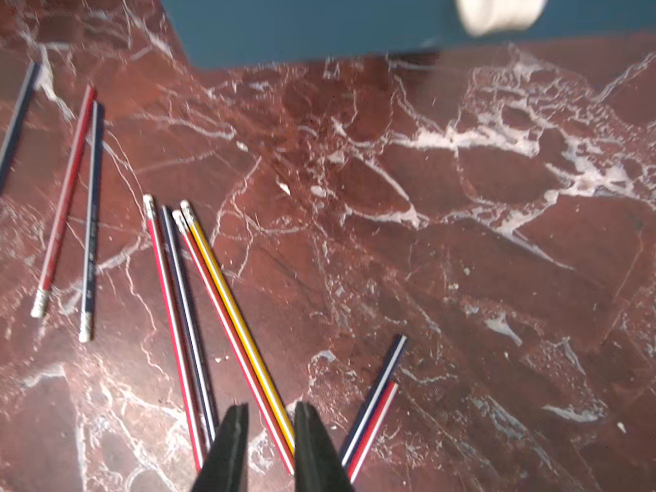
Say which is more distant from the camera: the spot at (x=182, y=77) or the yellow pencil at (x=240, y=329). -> the spot at (x=182, y=77)
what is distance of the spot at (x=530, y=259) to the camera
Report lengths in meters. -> 0.274 m
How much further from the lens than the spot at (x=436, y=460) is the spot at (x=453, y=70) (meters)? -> 0.070 m
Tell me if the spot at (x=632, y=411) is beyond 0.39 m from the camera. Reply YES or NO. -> NO
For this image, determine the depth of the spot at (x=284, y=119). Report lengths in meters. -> 0.278 m
